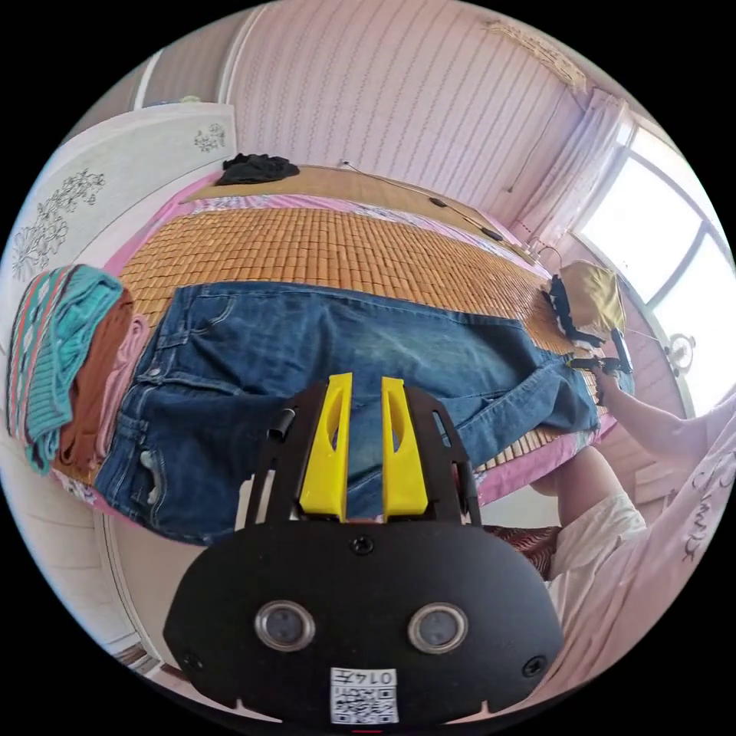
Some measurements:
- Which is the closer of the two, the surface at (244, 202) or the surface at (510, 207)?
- The surface at (244, 202) is nearer the lens.
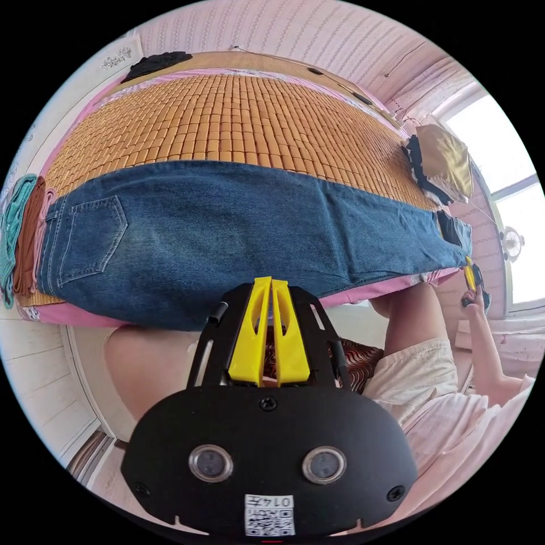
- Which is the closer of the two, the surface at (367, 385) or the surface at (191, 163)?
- The surface at (191, 163) is nearer the lens.
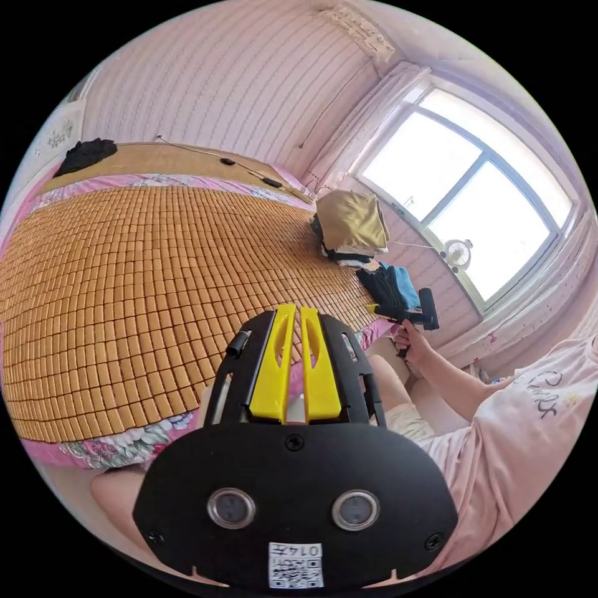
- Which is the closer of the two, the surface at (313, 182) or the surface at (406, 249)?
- The surface at (406, 249) is nearer the lens.
